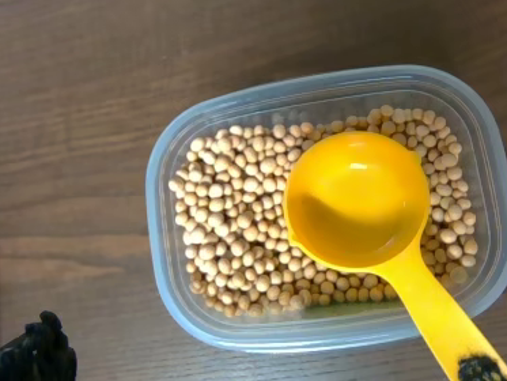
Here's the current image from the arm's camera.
Measured from the fingertips, the yellow scoop near <356, 204> is 12.7 cm away.
